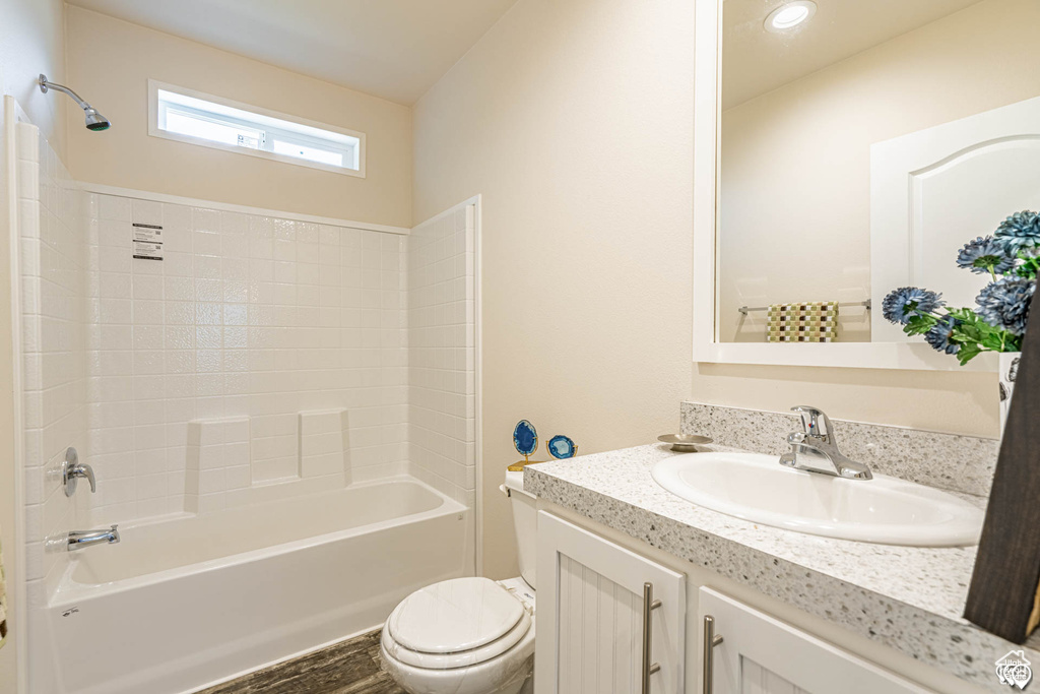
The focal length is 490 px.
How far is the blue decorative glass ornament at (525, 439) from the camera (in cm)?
198.0
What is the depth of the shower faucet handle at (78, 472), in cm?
182.7
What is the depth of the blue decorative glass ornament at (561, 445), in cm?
173.9
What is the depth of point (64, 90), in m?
1.715
